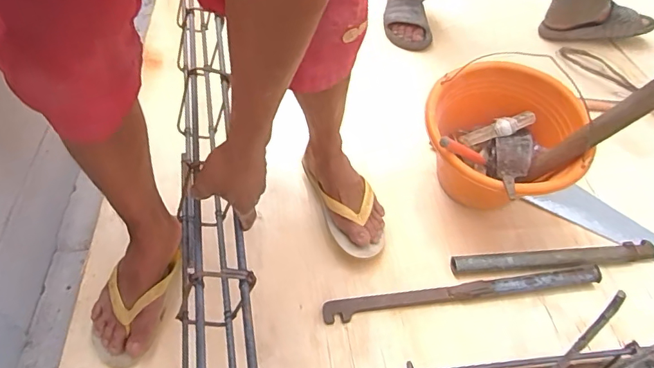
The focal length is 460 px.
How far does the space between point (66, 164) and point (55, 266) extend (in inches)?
7.74

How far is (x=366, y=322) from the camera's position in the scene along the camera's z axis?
2.288ft

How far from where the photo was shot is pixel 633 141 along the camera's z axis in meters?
1.015

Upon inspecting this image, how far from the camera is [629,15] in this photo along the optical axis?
115.9cm

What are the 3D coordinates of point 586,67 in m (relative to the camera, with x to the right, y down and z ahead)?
(0.641, -0.290, 1.137)

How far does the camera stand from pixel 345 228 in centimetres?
75.2

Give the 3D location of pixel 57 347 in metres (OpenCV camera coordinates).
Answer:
(-0.405, 0.244, 0.685)

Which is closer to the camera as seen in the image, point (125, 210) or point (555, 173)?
point (125, 210)

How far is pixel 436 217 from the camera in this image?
84.4 cm

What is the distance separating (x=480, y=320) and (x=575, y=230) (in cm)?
25.7

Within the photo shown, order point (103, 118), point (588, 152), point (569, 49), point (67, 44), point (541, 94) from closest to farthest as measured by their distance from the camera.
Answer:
point (67, 44)
point (103, 118)
point (588, 152)
point (541, 94)
point (569, 49)

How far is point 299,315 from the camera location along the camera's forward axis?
0.706 metres

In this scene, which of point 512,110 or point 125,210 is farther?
point 512,110

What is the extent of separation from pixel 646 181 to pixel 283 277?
80.2cm

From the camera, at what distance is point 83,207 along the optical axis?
860 millimetres

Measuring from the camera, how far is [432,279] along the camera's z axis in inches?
29.44

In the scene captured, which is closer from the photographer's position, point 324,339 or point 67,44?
point 67,44

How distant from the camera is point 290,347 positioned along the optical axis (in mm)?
676

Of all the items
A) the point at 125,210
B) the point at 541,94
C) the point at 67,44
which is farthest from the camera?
the point at 541,94

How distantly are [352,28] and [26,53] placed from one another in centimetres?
29.6

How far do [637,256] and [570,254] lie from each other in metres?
0.128

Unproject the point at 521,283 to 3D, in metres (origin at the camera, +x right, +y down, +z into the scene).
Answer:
(0.298, 0.151, 0.723)

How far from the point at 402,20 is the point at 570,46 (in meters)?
0.421
